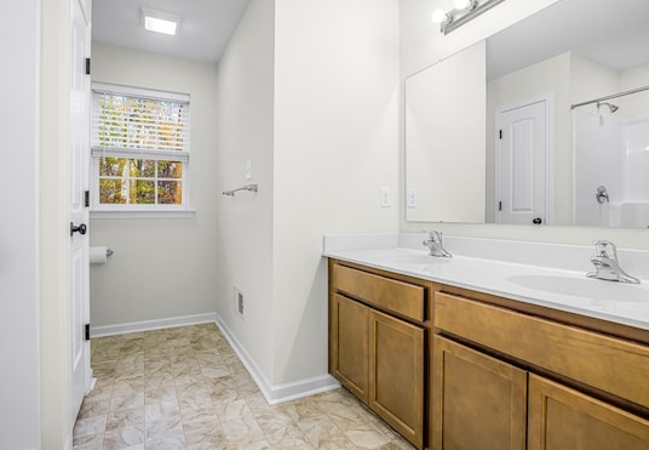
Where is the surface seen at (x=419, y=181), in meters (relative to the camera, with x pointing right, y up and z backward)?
(0.59, 0.27, -2.24)

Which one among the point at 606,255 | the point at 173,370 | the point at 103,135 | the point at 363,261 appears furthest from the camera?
the point at 103,135

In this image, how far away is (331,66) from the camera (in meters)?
2.11

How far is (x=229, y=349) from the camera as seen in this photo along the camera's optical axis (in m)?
2.70

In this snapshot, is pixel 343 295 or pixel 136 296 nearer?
pixel 343 295

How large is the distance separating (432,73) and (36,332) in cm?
227

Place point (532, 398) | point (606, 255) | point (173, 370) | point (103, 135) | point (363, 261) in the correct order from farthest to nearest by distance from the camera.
1. point (103, 135)
2. point (173, 370)
3. point (363, 261)
4. point (606, 255)
5. point (532, 398)

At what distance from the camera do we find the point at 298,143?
2016mm

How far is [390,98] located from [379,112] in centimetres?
13

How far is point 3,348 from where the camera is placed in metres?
1.14

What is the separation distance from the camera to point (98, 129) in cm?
299

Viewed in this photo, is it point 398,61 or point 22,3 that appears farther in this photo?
point 398,61

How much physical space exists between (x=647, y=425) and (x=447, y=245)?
1280 mm

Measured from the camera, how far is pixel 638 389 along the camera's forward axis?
0.83 m

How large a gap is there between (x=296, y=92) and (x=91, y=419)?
2.03 m

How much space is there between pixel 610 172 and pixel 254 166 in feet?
5.82

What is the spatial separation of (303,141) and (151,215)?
1.85 m

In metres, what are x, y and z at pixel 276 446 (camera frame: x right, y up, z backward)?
(-0.22, -1.00, -1.60)

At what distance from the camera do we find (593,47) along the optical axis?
58.5 inches

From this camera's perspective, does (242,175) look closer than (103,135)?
Yes

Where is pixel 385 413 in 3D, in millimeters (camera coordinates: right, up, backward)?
(280, -871, -1657)

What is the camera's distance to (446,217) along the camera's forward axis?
209 cm

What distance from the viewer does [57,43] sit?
1.31 metres
